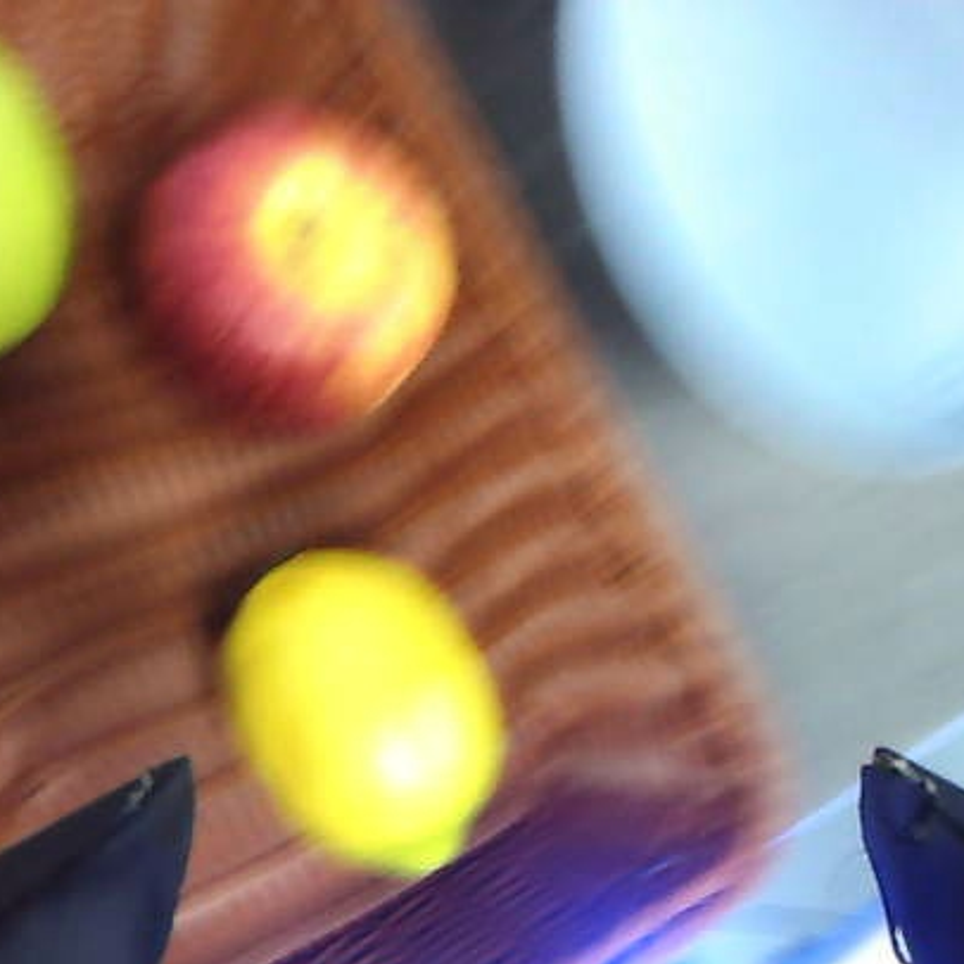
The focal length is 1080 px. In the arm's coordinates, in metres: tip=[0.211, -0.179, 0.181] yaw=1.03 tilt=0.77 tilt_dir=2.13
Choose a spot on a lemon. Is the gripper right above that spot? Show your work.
Lemon: at (362, 708)
Where the gripper would land: (321, 846)
Gap right in the image ~ 0.005 m
Gap up in the image ~ 0.027 m
Image right, in the arm's axes = (cos(yaw), sin(yaw)) = (cos(1.03), sin(1.03)) = (0.515, 0.857)
Image up, in the arm's axes = (-sin(yaw), cos(yaw)) = (-0.857, 0.515)
Move = gap right * image right + gap up * image up = 0.005 * (0.515, 0.857) + 0.027 * (-0.857, 0.515) = (-0.021, 0.018) m
New position = tip + move = (0.211, -0.179) + (-0.021, 0.018) = (0.190, -0.161) m
Length of the move = sqrt((-0.021)**2 + 0.018**2) = 0.028 m
Lined up (within 0.02 m)? 0.028 >= 0.02, so no
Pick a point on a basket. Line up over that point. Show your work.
Basket: at (540, 597)
Where the gripper would land: (321, 846)
Gap right in the image ~ 0.067 m
Gap up in the image ~ 0.072 m
Image right, in the arm's axes = (cos(yaw), sin(yaw)) = (cos(1.03), sin(1.03)) = (0.515, 0.857)
Image up, in the arm's axes = (-sin(yaw), cos(yaw)) = (-0.857, 0.515)
Move = gap right * image right + gap up * image up = 0.067 * (0.515, 0.857) + 0.072 * (-0.857, 0.515) = (-0.027, 0.094) m
New position = tip + move = (0.211, -0.179) + (-0.027, 0.094) = (0.184, -0.085) m
Length of the move = sqrt((-0.027)**2 + 0.094**2) = 0.098 m
Lined up already (within 0.02 m)? 0.098 >= 0.02, so no
